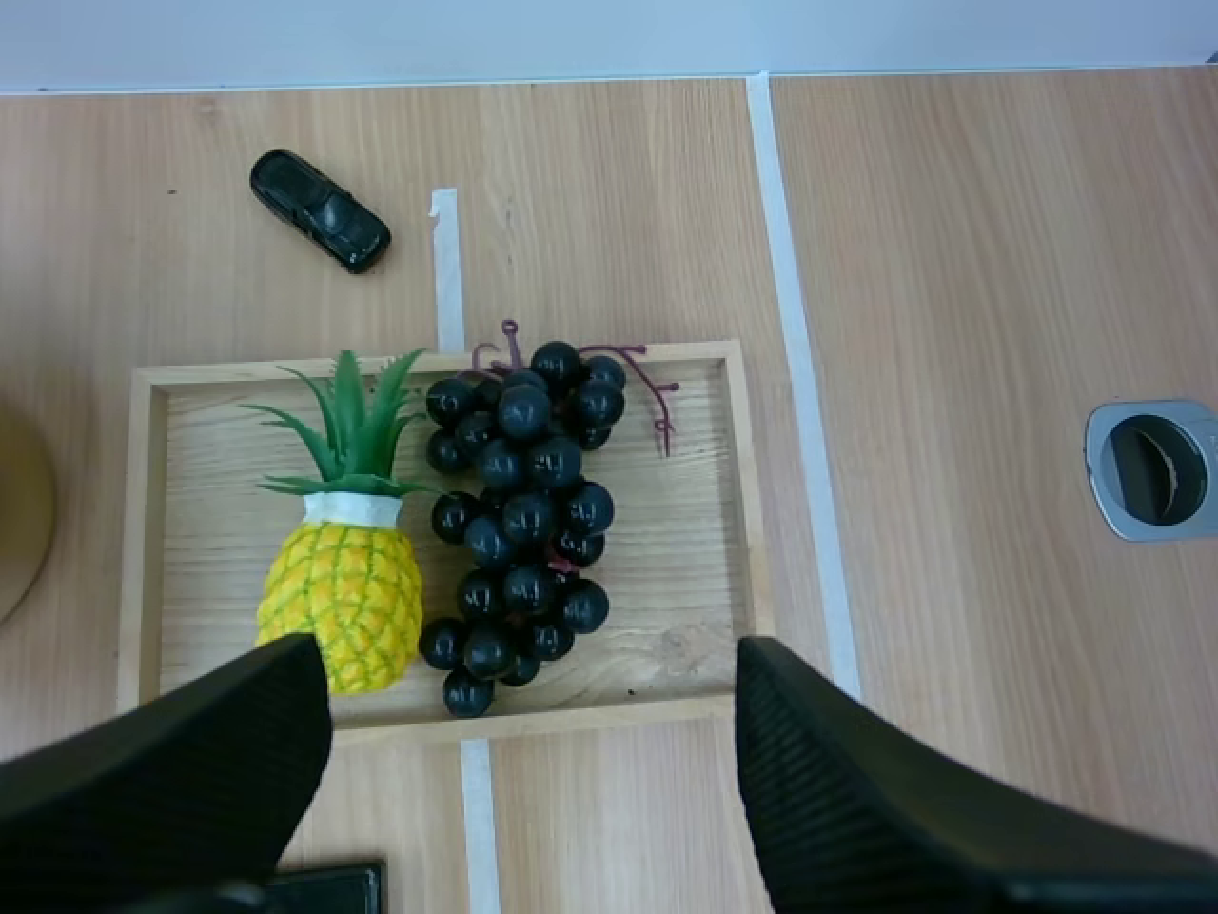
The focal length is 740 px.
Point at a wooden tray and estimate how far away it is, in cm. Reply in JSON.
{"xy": [682, 572], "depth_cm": 32.5}
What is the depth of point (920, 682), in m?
0.332
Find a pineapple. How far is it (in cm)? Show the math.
Location: (345, 585)
Opposite edges: (334, 380), (347, 694)
Apparent span = √((347 − 334)² + (694 − 380)²) = 314 px
Actual span ≈ 11.4 cm
Distance from the camera = focal length × actual span / apparent span = 740 × 11.4 / 314 = 26.9 cm
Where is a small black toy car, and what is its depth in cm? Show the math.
Location: (286, 181)
Opposite edges: (257, 161), (379, 255)
Apparent span = √((379 − 257)² + (255 − 161)²) = 154 px
Actual span ≈ 6.9 cm
Distance from the camera = focal length × actual span / apparent span = 740 × 6.9 / 154 = 33.2 cm
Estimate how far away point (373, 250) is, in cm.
33.7
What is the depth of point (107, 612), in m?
0.312
